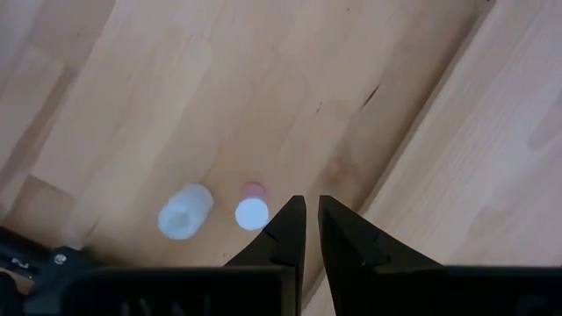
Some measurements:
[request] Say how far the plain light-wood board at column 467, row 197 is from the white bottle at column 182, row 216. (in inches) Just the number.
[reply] 9.7
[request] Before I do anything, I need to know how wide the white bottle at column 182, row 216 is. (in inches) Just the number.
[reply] 1.2
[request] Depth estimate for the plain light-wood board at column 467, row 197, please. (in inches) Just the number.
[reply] 10.0
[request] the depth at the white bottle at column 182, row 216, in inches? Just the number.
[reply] 8.7
